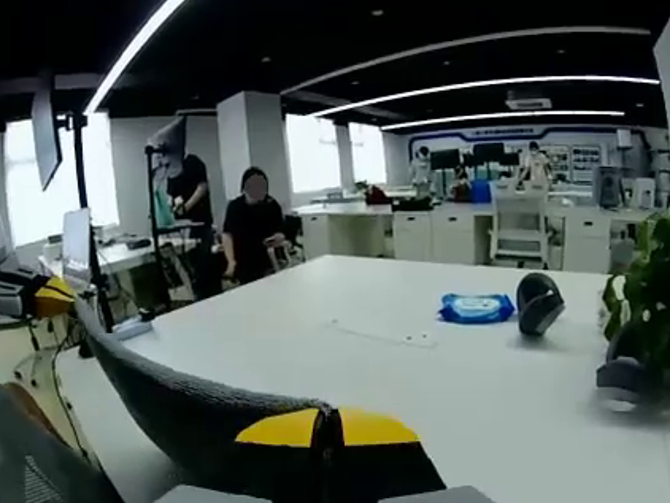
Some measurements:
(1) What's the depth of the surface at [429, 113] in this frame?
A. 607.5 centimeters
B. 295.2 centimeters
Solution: A
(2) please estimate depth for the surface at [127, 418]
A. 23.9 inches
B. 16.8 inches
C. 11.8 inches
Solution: B
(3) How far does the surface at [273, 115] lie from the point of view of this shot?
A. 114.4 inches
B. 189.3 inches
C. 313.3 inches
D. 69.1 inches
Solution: B
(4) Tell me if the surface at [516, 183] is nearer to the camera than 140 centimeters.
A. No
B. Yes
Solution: A
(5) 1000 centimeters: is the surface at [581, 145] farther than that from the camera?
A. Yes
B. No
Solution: B
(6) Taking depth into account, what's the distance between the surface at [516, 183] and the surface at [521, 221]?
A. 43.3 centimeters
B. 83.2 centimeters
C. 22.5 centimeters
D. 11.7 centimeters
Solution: B
